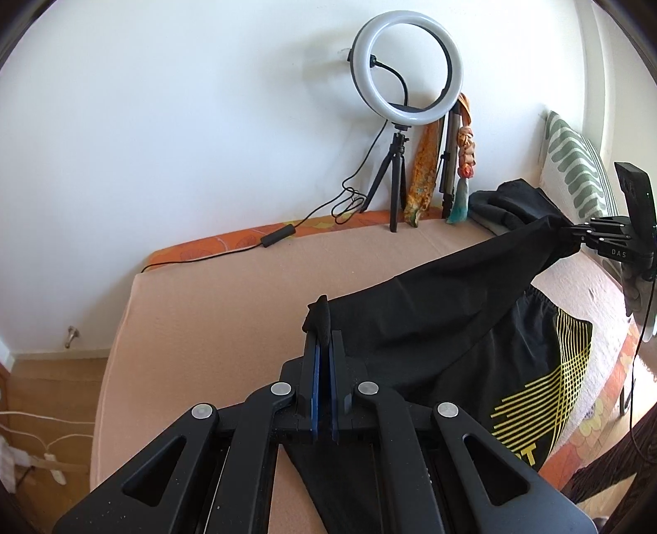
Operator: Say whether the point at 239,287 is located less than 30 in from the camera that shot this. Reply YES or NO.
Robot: YES.
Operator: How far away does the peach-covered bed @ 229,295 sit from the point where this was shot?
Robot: 14.4 in.
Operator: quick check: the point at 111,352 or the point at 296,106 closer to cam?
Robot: The point at 111,352.
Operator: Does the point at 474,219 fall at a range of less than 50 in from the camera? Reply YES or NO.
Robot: YES.
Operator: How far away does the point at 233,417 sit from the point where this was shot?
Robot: 2.6 in.
